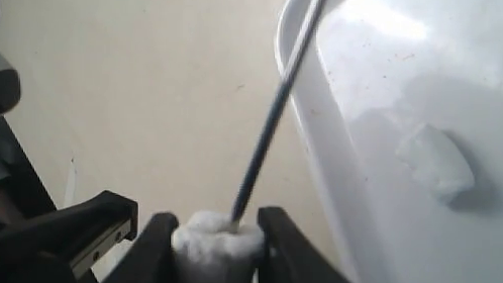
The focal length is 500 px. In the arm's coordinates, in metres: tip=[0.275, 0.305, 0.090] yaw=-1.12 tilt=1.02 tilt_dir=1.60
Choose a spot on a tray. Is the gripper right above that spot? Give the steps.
Tray: pixel (458, 43)
Where the gripper would land: (450, 212)
Gap right in the image ≈ 0.001 m
Gap up in the image ≈ 0.059 m
Image right, in the arm's axes = (cos(yaw), sin(yaw)) = (cos(-1.12), sin(-1.12)) = (0.436, -0.900)
Image up, in the arm's axes = (-sin(yaw), cos(yaw)) = (0.900, 0.436)
Move = gap right · image right + gap up · image up = 0.001 · (0.436, -0.900) + 0.059 · (0.900, 0.436) = (0.054, 0.025) m
Goal = tip + move = (0.275, 0.305) + (0.054, 0.025) = (0.329, 0.330) m
Distance to move = √(0.054² + 0.025²) = 0.060 m
Lined up (within 0.02 m)? 0.060 ≥ 0.02, so no
